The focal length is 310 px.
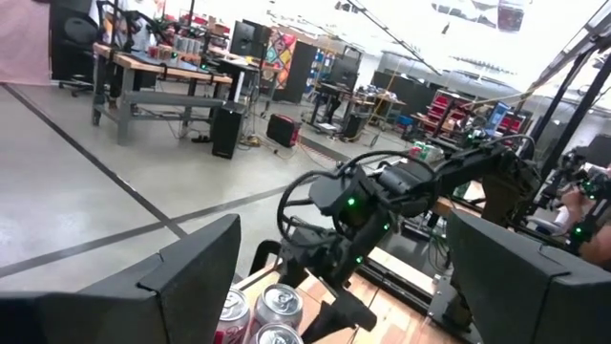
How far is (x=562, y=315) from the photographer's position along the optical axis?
61 millimetres

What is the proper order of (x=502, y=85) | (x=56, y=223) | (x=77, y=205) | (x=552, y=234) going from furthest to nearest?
(x=502, y=85), (x=77, y=205), (x=56, y=223), (x=552, y=234)

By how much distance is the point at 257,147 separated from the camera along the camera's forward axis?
4555 mm

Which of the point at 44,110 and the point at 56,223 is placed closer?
the point at 56,223

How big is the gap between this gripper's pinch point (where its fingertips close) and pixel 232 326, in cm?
29.7

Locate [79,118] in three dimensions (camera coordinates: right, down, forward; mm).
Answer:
(-2623, -651, 3525)

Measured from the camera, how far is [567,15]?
11.468 feet

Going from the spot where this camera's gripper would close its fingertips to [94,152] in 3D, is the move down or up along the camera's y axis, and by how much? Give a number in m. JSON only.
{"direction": "up", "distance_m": 0.227}

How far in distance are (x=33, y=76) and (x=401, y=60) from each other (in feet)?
17.672

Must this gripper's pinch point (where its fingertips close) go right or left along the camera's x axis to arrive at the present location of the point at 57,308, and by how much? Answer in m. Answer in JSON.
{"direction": "left", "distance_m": 0.042}

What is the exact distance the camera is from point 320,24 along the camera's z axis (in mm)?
5590

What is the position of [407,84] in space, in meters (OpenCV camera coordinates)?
(1.788, -1.610, 5.524)

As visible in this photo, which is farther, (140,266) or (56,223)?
(56,223)

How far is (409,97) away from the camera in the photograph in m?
5.580

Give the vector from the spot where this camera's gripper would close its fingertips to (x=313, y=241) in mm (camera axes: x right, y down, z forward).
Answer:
(-2, 69, 300)

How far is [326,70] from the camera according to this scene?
5814 millimetres

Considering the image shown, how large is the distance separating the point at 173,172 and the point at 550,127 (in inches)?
124.66

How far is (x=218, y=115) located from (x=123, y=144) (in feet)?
3.524

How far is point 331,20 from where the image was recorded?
5.575 meters

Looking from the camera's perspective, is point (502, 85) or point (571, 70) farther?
point (502, 85)

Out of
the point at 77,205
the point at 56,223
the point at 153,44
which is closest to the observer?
the point at 56,223

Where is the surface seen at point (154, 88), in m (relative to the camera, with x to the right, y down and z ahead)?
(-1.878, -1.055, 3.768)

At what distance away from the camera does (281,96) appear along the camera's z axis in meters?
6.048

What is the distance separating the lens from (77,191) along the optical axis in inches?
87.93

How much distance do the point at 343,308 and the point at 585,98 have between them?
1635 millimetres

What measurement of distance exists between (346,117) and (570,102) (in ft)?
13.015

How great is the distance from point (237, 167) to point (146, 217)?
1535 mm
